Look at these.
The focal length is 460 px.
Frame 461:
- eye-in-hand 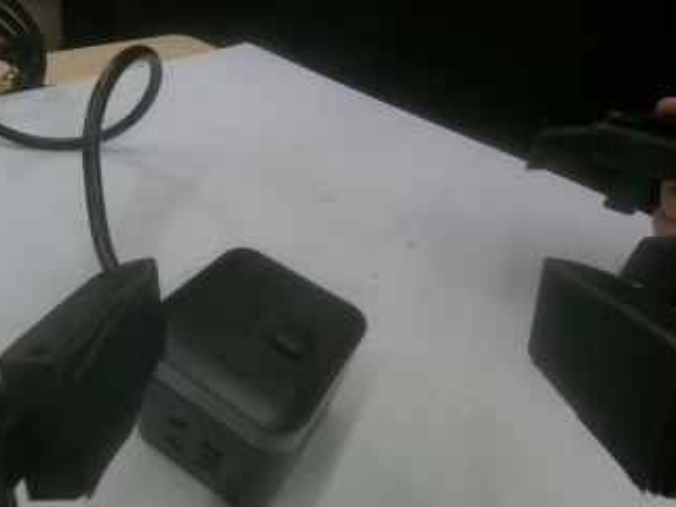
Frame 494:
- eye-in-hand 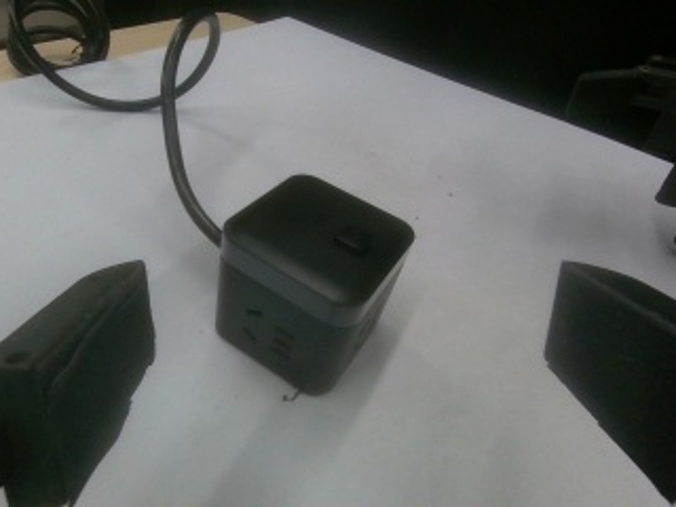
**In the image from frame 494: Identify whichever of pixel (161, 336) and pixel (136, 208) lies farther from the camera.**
pixel (136, 208)

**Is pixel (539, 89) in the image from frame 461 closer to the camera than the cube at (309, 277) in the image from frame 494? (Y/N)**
N

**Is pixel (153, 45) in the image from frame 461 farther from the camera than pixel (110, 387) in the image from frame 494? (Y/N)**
Y

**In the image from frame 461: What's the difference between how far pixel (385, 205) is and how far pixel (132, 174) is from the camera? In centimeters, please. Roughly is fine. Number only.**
6

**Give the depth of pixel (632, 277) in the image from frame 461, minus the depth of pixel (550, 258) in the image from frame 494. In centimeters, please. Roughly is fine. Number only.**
-10

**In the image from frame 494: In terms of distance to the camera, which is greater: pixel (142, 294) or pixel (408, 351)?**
pixel (408, 351)

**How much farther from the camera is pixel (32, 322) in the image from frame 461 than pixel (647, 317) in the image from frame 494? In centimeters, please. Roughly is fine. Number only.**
12

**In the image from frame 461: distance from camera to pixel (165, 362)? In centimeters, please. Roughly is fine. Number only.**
13

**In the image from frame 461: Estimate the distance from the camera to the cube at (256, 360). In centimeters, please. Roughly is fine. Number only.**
13

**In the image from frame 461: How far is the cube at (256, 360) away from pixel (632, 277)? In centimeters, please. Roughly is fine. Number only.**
17

